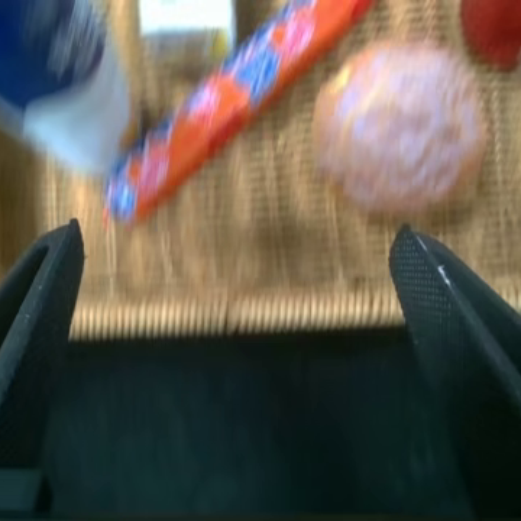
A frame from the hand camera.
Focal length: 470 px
The round pinkish bun @ (x=403, y=125) measures 0.07 meters across.
The z-distance from the camera to the round pinkish bun @ (x=403, y=125) is 0.18 meters.
